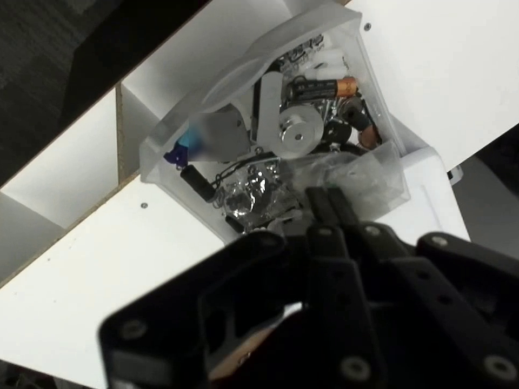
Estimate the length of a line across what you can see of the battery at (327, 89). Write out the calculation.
Physical size ≈ 5.1 cm
Edge pixels: (287, 92), (357, 87)
Apparent size = √((357 - 287)² + (92 - 87)²) = 70 px
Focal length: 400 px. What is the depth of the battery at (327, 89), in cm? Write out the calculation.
Distance from the camera = focal length · physical size / apparent size = 400 · 5.1 / 70 = 29.1 cm
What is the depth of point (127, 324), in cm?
8.6
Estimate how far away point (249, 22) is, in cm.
65.1
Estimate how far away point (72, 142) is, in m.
0.692
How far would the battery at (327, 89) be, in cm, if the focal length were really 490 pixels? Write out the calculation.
Distance from the camera = focal length · physical size / apparent size = 490 · 5.1 / 70 = 35.7 cm
